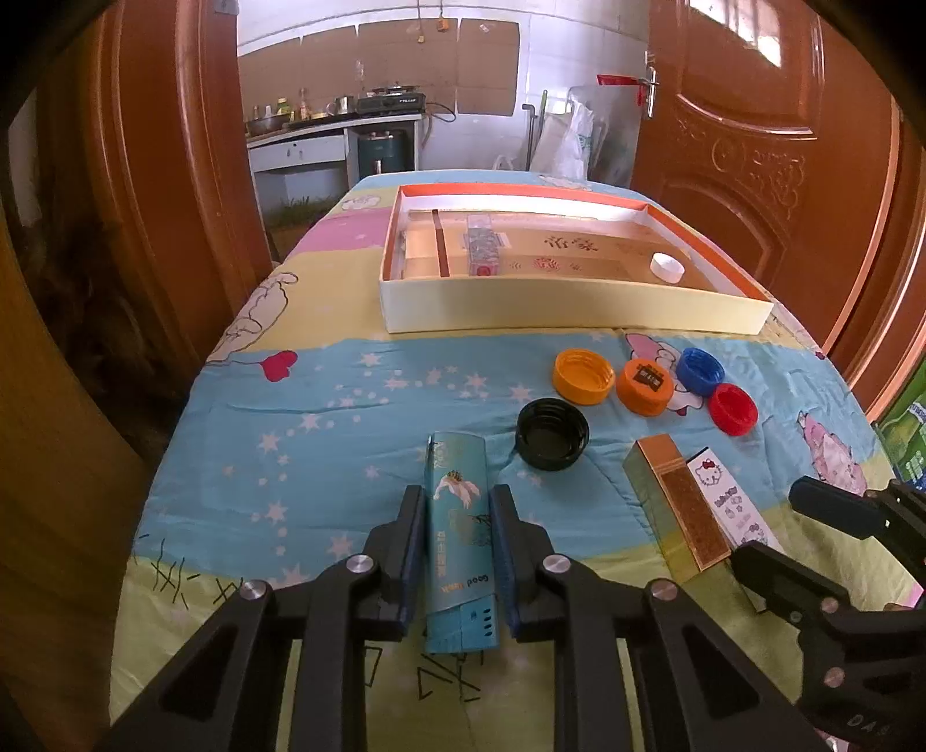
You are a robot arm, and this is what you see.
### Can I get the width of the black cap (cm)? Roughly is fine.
3

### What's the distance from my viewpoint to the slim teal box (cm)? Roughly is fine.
10

